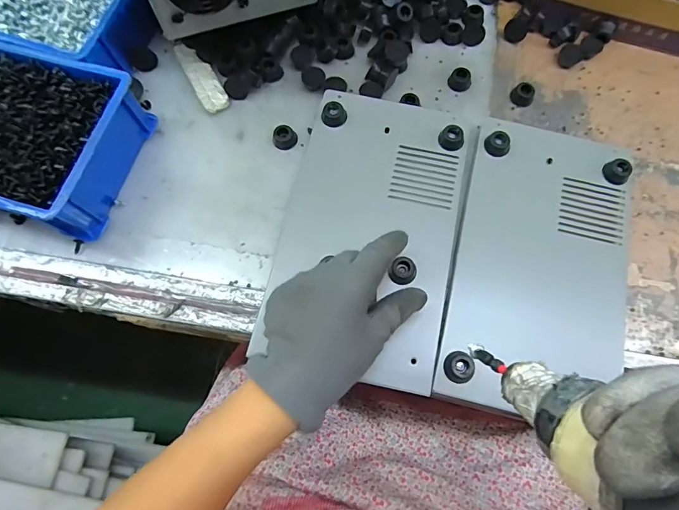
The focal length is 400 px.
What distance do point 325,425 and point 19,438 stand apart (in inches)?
24.60

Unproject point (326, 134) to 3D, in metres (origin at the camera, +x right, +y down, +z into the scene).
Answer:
(-0.011, -0.120, 0.399)

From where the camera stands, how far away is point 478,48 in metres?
0.43

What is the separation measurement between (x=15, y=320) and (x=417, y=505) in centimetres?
102.5

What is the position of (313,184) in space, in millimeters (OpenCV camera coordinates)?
(-24, -67, 387)

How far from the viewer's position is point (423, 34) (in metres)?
0.44

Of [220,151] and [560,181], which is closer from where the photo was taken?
[560,181]

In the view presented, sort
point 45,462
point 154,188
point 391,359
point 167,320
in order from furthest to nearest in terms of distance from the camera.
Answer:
point 45,462
point 154,188
point 167,320
point 391,359

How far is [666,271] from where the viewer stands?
0.36 metres

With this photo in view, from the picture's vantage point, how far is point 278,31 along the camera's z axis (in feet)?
1.40

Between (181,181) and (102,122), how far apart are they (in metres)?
0.08

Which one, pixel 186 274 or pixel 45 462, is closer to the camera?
pixel 186 274

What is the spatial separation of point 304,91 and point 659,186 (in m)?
0.38

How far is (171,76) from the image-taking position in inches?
17.38

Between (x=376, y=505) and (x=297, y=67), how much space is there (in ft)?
1.48

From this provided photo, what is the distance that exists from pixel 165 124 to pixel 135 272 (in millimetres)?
156

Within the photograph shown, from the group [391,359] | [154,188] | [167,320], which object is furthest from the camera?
[154,188]

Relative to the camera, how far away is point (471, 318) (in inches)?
13.32

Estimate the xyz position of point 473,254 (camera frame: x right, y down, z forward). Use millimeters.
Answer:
(122, -1, 354)

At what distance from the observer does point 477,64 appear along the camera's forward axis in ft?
1.41

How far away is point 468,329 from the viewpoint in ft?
1.10

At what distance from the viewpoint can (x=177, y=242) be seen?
1.273ft

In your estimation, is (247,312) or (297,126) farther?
(297,126)
